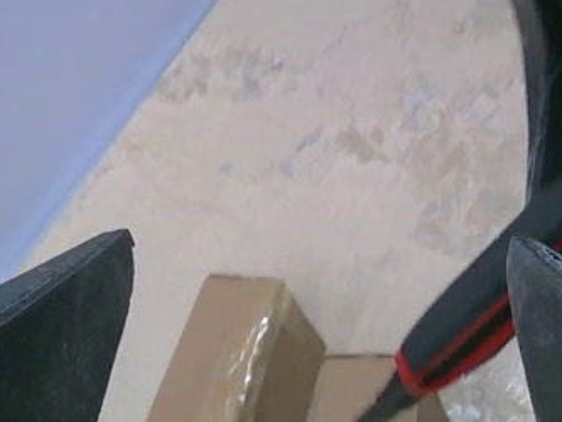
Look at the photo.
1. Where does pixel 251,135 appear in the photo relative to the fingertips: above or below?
above
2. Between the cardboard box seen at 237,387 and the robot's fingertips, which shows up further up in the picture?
the robot's fingertips
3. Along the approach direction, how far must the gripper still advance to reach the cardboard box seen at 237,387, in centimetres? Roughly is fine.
around 8cm
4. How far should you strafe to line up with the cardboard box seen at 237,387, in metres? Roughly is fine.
0.06m to the left
